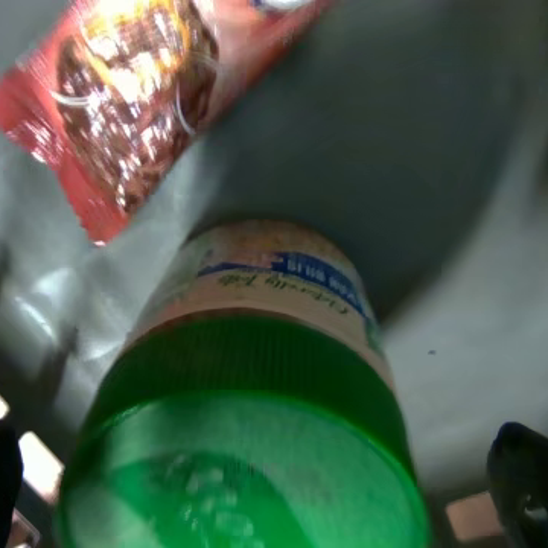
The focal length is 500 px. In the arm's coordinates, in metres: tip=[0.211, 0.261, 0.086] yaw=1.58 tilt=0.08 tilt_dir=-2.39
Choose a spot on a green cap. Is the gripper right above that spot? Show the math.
Green cap: at (247, 448)
Where the gripper would land: (245, 449)
Offset right in the picture ≈ 0.001 m
Offset up in the picture ≈ 0.014 m
Picture right, in the arm's axes = (cos(yaw), sin(yaw)) = (cos(1.58), sin(1.58)) = (-0.009, 1.000)
Picture up, in the arm's axes = (-sin(yaw), cos(yaw)) = (-1.000, -0.009)
Move = offset right × picture right + offset up × picture up = 0.001 × (-0.009, 1.000) + 0.014 × (-1.000, -0.009) = (-0.014, 0.001) m
Target = tip + move = (0.211, 0.261) + (-0.014, 0.001) = (0.197, 0.262) m
Distance to move = √((-0.014)² + 0.001²) = 0.014 m
Lined up (within 0.02 m)? 0.014 < 0.02, so yes
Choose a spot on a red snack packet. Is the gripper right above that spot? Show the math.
Red snack packet: at (133, 92)
Where the gripper would land: (245, 449)
Offset right in the picture ≈ -0.032 m
Offset up in the picture ≈ 0.061 m
Picture right, in the arm's axes = (cos(yaw), sin(yaw)) = (cos(1.58), sin(1.58)) = (-0.009, 1.000)
Picture up, in the arm's axes = (-sin(yaw), cos(yaw)) = (-1.000, -0.009)
Move = offset right × picture right + offset up × picture up = -0.032 × (-0.009, 1.000) + 0.061 × (-1.000, -0.009) = (-0.061, -0.033) m
Target = tip + move = (0.211, 0.261) + (-0.061, -0.033) = (0.150, 0.228) m
Distance to move = √((-0.061)² + (-0.033)²) = 0.069 m
Lined up (within 0.02 m)? 0.069 ≥ 0.02, so no
